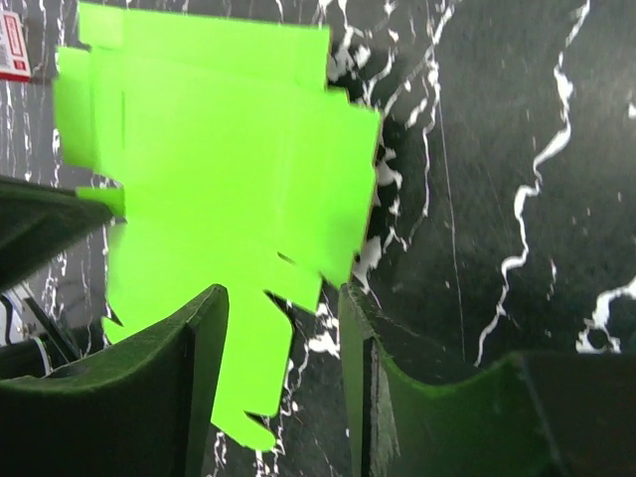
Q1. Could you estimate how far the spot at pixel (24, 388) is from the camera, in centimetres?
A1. 4.0 centimetres.

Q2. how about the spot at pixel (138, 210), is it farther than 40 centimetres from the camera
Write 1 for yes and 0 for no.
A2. 0

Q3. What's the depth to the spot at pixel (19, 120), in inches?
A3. 18.6 inches.

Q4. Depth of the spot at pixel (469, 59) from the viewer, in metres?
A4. 0.151 metres.

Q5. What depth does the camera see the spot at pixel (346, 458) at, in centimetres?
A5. 20.9 centimetres.

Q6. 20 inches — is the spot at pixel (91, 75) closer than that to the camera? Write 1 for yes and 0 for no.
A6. 1

